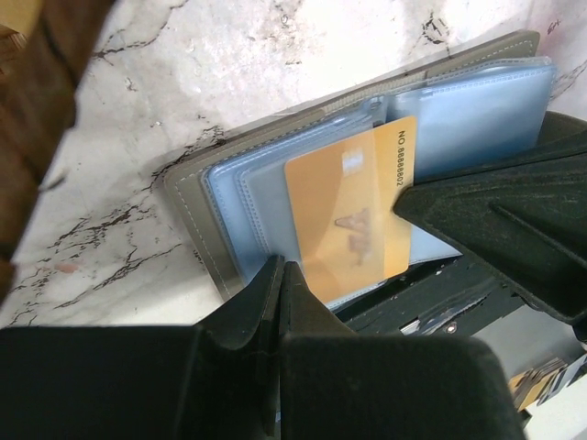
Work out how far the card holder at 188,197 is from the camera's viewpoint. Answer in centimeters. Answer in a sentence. Measured from the camera, the card holder at 188,197 is 12.0 cm away.
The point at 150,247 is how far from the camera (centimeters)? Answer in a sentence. The point at 150,247 is at a depth of 13.0 cm.
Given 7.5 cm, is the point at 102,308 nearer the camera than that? no
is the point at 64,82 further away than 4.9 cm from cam yes
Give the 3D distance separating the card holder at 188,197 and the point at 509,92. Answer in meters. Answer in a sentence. Going straight from the card holder at 188,197 to the point at 509,92 covers 0.125 m.
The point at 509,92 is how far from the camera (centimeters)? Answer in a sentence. In camera coordinates, the point at 509,92 has a depth of 13.5 cm.
